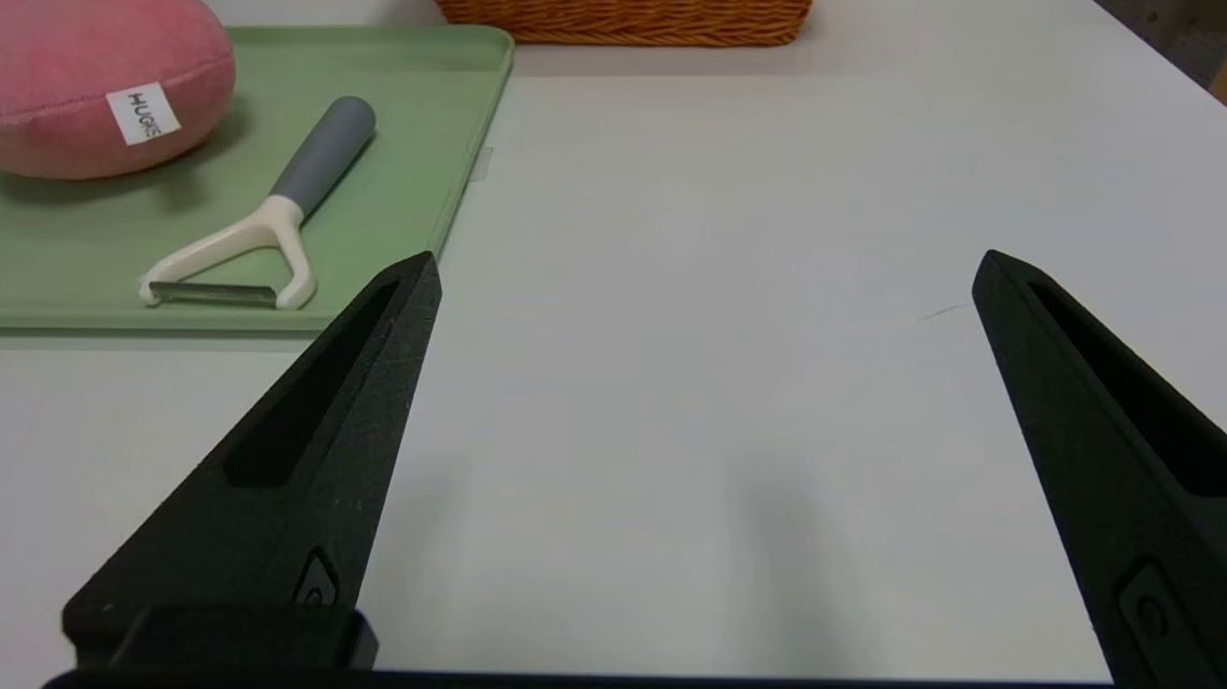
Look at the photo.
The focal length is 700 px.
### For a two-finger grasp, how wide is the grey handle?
around 24mm

